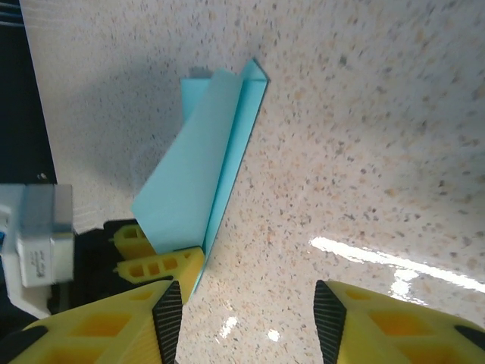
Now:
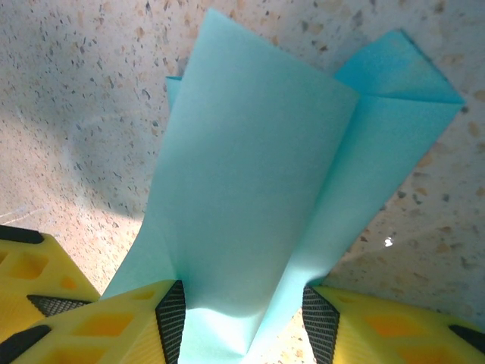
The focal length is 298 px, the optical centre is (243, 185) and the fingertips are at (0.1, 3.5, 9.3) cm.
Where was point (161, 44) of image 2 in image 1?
[205, 58]
